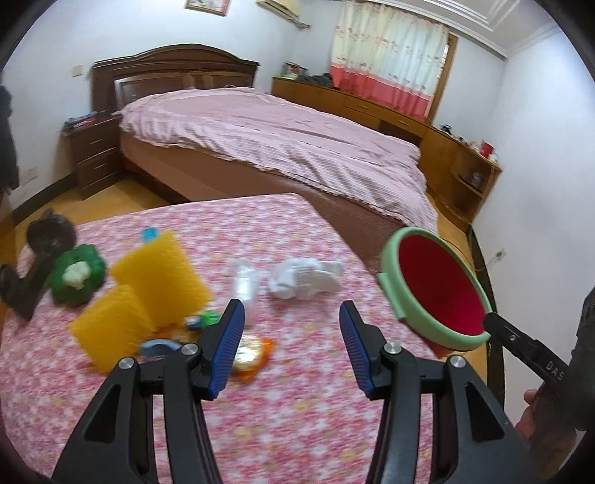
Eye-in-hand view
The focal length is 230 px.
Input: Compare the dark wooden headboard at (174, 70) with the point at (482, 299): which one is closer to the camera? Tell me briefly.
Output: I'd say the point at (482, 299).
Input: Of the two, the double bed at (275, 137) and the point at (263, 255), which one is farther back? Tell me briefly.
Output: It would be the double bed at (275, 137).
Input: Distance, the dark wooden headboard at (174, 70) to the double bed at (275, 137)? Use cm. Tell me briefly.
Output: My estimate is 156.7 cm.
